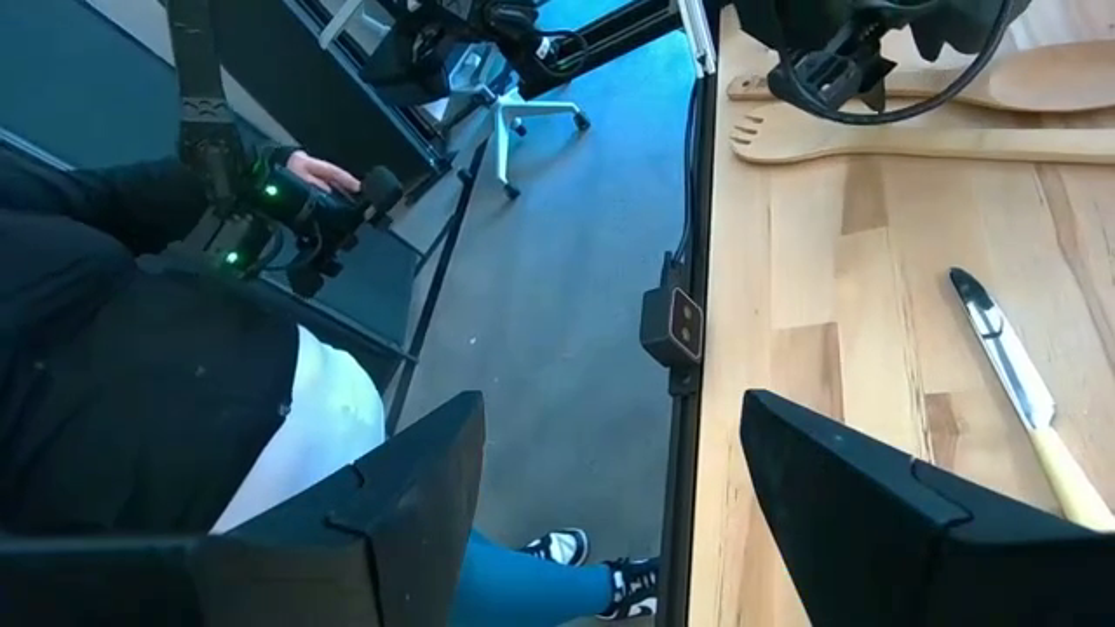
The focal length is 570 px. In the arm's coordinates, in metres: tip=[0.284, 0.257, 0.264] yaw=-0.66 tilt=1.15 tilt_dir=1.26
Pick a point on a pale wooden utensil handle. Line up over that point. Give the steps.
Pale wooden utensil handle: pixel (1077, 495)
Going straight down, the gripper lands at: (920, 619)
Error right in the picture ≈ 0.083 m
Error up in the picture ≈ 0.044 m
Picture right, in the arm's axes = (cos(yaw), sin(yaw)) = (cos(-0.66), sin(-0.66)) = (0.790, -0.613)
Picture up, in the arm's axes = (-sin(yaw), cos(yaw)) = (0.613, 0.790)
Move = error right × picture right + error up × picture up = 0.083 × (0.790, -0.613) + 0.044 × (0.613, 0.790) = (0.093, -0.016) m
Target = tip + move = (0.284, 0.257) + (0.093, -0.016) = (0.377, 0.241) m
Length of the move = √(0.093² + (-0.016)²) = 0.094 m
Lined up before moving (within 0.02 m)? 0.094 ≥ 0.02, so no
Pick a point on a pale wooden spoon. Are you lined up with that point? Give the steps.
Pale wooden spoon: pixel (1051, 79)
Going straight down, the gripper lands at: (920, 619)
Error right in the picture ≈ 0.189 m
Error up in the picture ≈ 0.301 m
Picture right, in the arm's axes = (cos(yaw), sin(yaw)) = (cos(-0.66), sin(-0.66)) = (0.790, -0.613)
Picture up, in the arm's axes = (-sin(yaw), cos(yaw)) = (0.613, 0.790)
Move = error right × picture right + error up × picture up = 0.189 × (0.790, -0.613) + 0.301 × (0.613, 0.790) = (0.334, 0.122) m
Target = tip + move = (0.284, 0.257) + (0.334, 0.122) = (0.618, 0.379) m
Length of the move = √(0.334² + 0.122²) = 0.356 m
Lined up (within 0.02 m)? 0.356 ≥ 0.02, so no
